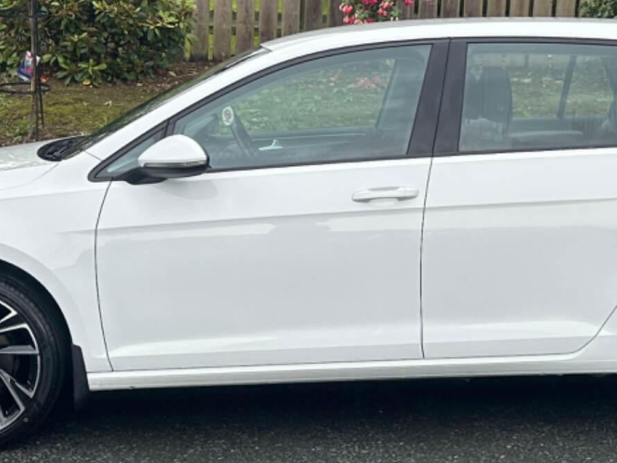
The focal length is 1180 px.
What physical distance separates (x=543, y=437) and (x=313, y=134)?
148 cm

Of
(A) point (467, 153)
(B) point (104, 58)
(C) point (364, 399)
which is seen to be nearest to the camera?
(A) point (467, 153)

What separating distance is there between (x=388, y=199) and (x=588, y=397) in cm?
151

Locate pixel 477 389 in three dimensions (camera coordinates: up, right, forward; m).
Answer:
(-0.69, 0.74, 5.20)

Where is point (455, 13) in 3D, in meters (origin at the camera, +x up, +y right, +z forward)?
(1.99, 1.34, 10.71)

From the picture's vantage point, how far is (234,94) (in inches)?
173

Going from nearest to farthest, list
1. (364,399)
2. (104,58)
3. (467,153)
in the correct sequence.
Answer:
(467,153), (364,399), (104,58)

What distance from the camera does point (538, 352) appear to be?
4.37 meters

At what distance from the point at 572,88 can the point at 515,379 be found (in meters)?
1.50

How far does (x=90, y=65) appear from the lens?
375 inches

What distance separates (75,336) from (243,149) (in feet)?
2.99

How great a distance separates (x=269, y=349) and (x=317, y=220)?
51cm

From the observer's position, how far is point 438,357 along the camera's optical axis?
14.3 ft

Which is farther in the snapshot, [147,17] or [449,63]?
[147,17]

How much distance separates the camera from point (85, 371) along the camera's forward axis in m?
4.32

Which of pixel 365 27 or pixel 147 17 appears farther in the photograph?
pixel 147 17

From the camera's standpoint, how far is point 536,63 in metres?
4.49

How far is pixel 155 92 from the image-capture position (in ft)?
31.5

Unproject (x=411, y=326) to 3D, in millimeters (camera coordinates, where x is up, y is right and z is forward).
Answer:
(-345, 376, 4310)

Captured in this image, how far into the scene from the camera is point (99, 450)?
4.47 metres

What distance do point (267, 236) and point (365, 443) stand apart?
93 cm

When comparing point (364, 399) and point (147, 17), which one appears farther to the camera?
point (147, 17)

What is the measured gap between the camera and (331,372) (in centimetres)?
435
